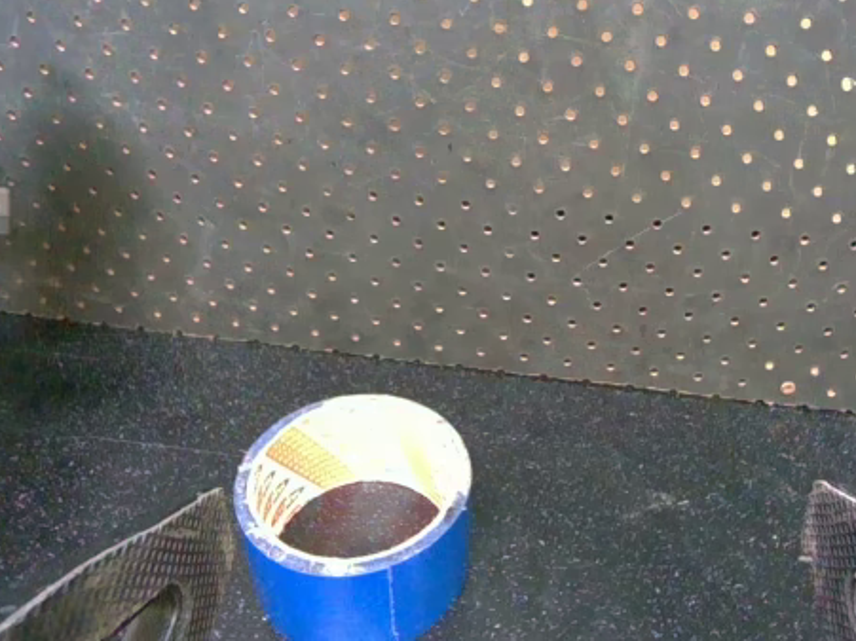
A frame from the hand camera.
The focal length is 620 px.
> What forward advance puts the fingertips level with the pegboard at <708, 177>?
~23.8 cm
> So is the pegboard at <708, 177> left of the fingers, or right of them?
right
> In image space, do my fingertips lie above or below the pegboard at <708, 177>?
below
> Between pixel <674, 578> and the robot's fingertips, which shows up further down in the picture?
pixel <674, 578>
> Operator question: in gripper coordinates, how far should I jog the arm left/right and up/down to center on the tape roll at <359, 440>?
7.5 cm left, then 11.5 cm down
